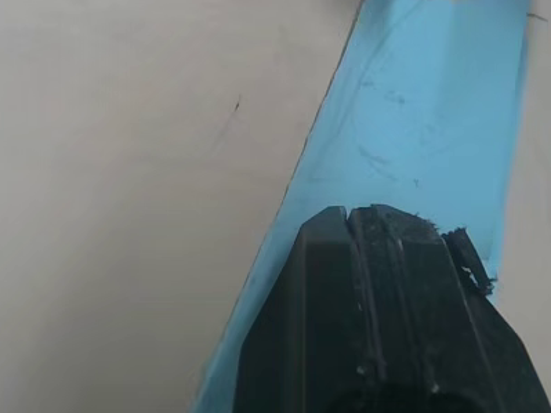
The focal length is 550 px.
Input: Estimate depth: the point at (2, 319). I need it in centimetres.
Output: 9.7 centimetres
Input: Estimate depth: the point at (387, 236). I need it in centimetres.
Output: 7.4 centimetres
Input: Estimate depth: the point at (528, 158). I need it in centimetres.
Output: 11.2 centimetres
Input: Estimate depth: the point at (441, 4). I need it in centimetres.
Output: 12.8 centimetres
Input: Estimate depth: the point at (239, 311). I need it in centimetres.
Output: 9.5 centimetres
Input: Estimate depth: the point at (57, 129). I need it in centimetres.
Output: 11.2 centimetres
